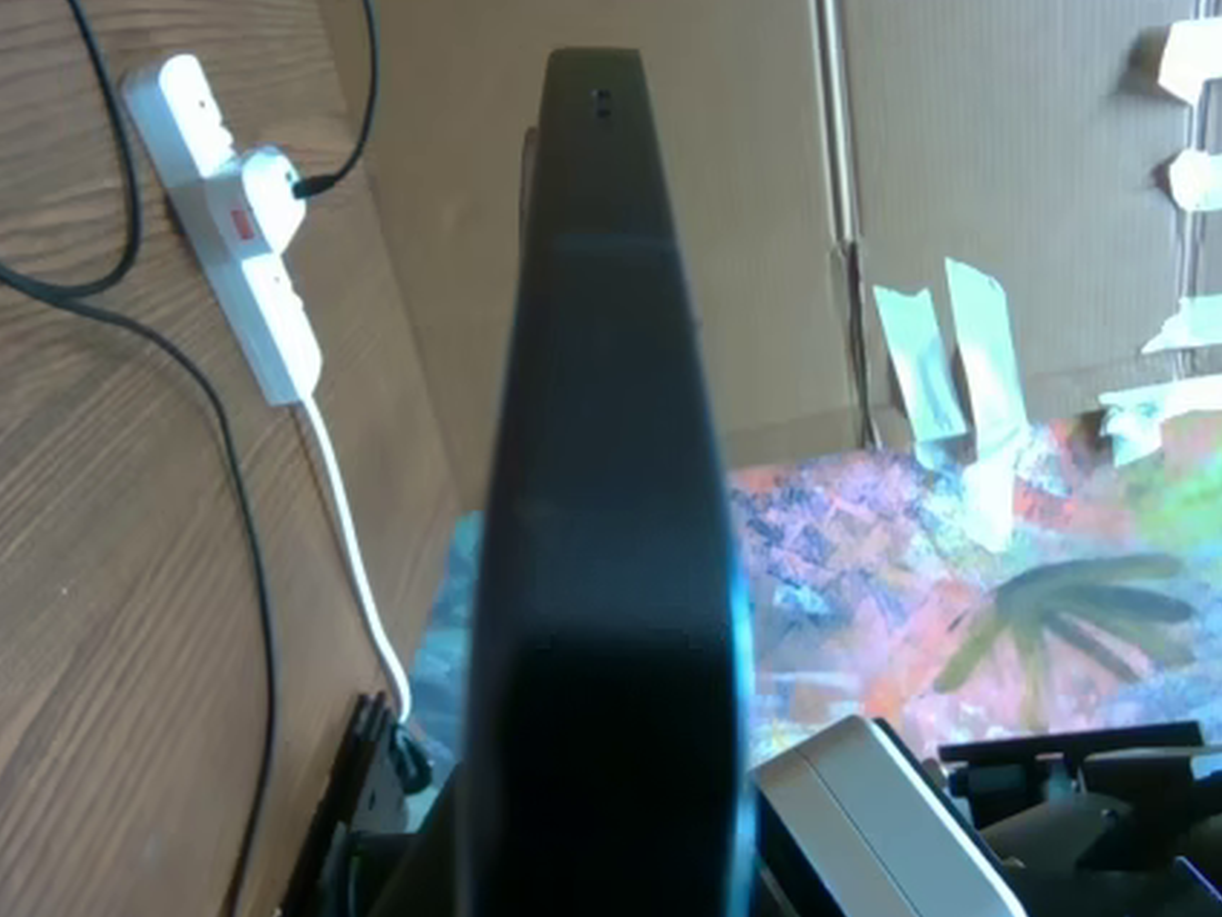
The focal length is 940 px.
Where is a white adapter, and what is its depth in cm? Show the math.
Pixel: (240, 211)
Endpoints: (169, 59), (321, 367)
Size in the image = √((321 − 169)² + (367 − 59)²) = 343 px
Actual size ≈ 20.2 cm
Depth = focal length × actual size / size in the image = 940 × 20.2 / 343 = 55.4 cm
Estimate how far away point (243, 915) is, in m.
0.466
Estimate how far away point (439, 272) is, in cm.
94.0
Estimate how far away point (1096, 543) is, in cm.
98.5
